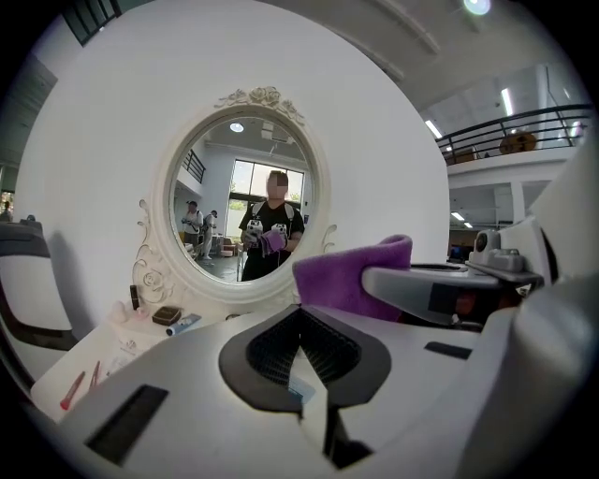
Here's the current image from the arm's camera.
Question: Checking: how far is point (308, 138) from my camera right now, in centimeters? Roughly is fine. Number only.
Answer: 41

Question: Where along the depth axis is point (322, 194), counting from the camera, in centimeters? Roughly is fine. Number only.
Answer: 44

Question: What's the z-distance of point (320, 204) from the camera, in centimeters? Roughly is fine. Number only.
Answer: 44

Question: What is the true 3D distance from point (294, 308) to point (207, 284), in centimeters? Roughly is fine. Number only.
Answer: 36

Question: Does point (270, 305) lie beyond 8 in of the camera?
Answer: Yep

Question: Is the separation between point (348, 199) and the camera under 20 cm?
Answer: Nope

